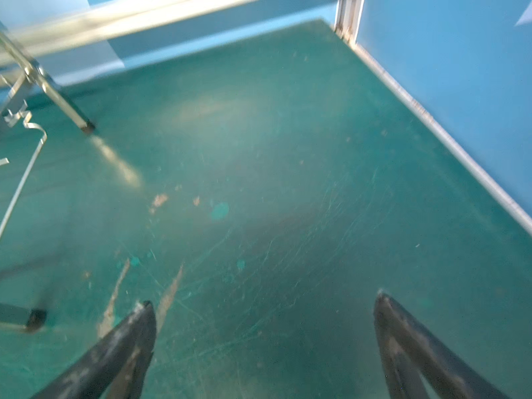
**Question:** What planar move lines the claw up with the dish rack @ column 32, row 72, no forward motion in centimeters?
**Answer:** Left 25 cm, up 8 cm

**Question:** Along the tool's pointing axis, how far past the tip is the dish rack @ column 32, row 72 in centimeters?
**Answer:** 20 cm

